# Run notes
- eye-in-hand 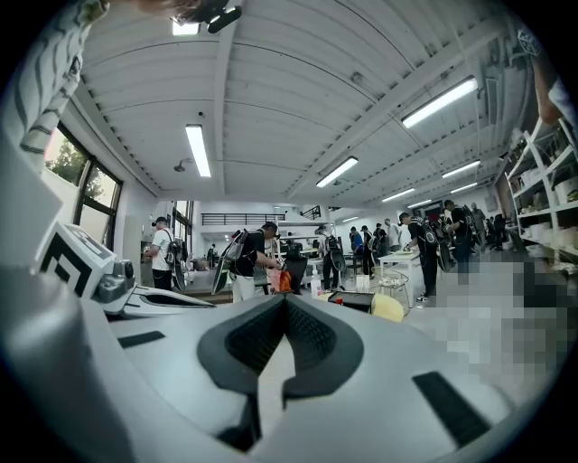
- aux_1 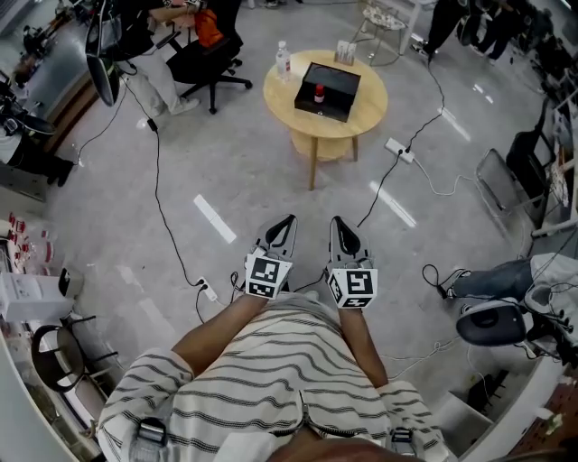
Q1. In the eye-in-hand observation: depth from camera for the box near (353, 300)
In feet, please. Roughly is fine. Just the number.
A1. 2

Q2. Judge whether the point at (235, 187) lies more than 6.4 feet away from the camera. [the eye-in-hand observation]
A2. yes

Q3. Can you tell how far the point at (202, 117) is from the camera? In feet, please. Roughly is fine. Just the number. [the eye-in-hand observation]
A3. 5

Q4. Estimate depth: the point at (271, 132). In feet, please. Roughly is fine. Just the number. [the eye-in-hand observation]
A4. 6

